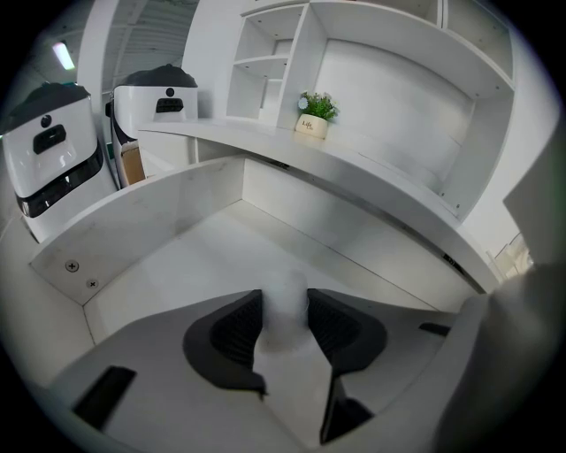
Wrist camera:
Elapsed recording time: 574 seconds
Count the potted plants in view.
There is one potted plant.
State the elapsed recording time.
The elapsed recording time is 574 seconds.
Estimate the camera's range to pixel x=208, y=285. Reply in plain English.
Pixel x=208, y=285 appears at a camera distance of 11.7cm.
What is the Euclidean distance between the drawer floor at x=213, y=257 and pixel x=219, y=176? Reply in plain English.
The drawer floor at x=213, y=257 and pixel x=219, y=176 sit about 11.2cm from each other.
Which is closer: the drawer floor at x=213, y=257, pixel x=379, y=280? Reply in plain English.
Comparing the drawer floor at x=213, y=257 and pixel x=379, y=280, the smaller distance from the camera belongs to the drawer floor at x=213, y=257.
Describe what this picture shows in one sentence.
A gripper with black fingers is held over an open white drawer or compartment, with white shelving, a small potted plant and white machines with black details behind it.
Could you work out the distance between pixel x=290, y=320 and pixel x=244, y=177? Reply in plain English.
In the real scene, pixel x=290, y=320 and pixel x=244, y=177 are separated by 21.5cm, point to point.
